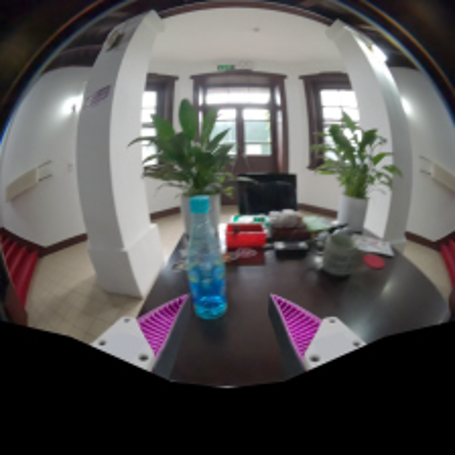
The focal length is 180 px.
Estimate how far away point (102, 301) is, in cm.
128.4
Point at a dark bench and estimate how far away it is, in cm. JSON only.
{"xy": [244, 326], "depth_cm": 31.3}
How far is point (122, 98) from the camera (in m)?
0.838
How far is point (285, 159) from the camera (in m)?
3.249
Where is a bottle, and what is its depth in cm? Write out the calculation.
Location: (206, 261)
Edges: (188, 258), (223, 256)
Size in pixels = √((223 − 188)² + (258 − 256)²) = 35 px
Actual size ≈ 5.8 cm
Distance = focal length × actual size / size in pixels = 180 × 5.8 / 35 = 29.8 cm
